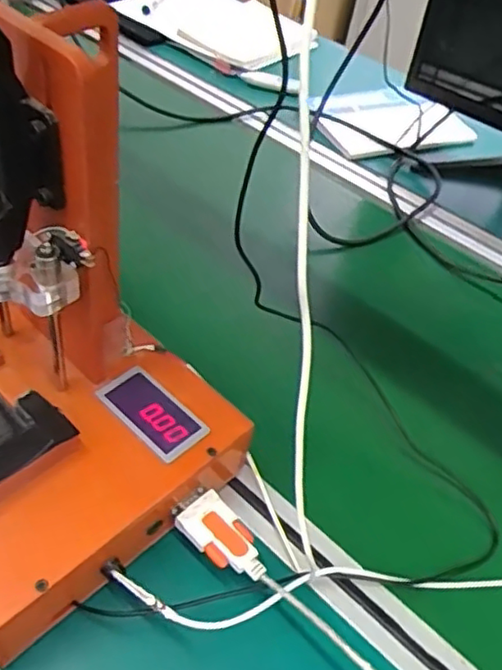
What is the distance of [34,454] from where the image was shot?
1.274 ft

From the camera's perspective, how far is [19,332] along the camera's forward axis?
1.587 ft

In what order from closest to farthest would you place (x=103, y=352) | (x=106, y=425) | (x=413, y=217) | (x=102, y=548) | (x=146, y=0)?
(x=102, y=548), (x=106, y=425), (x=103, y=352), (x=413, y=217), (x=146, y=0)

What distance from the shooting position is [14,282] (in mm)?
369

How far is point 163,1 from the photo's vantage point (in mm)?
1223

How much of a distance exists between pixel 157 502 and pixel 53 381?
0.12 m

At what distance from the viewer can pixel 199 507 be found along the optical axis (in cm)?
43.1

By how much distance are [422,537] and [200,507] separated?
19.9 cm

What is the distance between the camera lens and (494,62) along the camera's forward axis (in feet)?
4.04

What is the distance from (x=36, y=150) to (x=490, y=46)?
42.95 inches

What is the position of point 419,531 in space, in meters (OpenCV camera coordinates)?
(0.134, 0.160, 0.525)

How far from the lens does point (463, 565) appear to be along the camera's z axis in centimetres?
48.5

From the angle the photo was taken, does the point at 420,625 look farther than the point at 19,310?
No

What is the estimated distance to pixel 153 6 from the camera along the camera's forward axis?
119.7 cm

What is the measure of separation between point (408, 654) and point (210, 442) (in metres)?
0.19

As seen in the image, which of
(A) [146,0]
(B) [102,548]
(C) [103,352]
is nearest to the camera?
(B) [102,548]

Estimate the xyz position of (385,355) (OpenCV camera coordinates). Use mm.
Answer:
(126, 20, 624)

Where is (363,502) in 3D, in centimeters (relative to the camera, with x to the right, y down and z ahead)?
(9.5, 14.5, 55.4)

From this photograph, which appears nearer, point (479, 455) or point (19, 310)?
point (19, 310)

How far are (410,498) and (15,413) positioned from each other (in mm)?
327

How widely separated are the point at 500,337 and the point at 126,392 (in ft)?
2.13

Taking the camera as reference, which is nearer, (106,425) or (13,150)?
(13,150)

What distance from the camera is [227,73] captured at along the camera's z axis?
1.06m
